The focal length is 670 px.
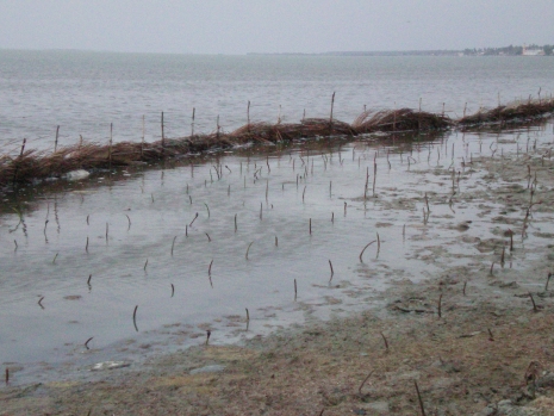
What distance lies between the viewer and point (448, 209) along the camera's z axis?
9.97 metres

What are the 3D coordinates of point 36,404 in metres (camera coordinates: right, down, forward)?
(-1.50, 1.22, 4.22)

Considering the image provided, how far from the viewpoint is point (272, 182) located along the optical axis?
517 inches

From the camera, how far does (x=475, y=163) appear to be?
1483cm

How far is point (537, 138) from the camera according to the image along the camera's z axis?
779 inches

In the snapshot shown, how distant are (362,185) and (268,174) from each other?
8.02 ft

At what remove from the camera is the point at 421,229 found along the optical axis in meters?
8.77

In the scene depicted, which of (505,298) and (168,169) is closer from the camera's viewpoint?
(505,298)

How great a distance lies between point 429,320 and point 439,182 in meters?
7.38

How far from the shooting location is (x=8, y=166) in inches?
516

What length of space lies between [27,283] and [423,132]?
59.7 feet

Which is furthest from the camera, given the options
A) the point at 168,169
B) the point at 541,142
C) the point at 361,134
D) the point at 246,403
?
the point at 361,134

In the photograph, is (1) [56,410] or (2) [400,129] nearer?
(1) [56,410]

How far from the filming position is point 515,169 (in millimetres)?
13484

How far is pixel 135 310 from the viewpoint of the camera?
18.5 feet

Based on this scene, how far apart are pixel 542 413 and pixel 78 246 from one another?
251 inches

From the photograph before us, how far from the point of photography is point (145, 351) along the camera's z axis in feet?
16.9

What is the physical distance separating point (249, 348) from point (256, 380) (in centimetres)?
68

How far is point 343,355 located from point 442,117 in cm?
2098

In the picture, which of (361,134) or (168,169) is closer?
(168,169)

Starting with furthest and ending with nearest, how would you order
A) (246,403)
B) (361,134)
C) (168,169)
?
(361,134), (168,169), (246,403)

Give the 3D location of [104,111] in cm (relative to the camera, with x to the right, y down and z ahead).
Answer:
(-916, -512, 3589)

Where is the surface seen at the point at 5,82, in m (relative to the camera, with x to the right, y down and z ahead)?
(-25.62, -11.80, 63.99)
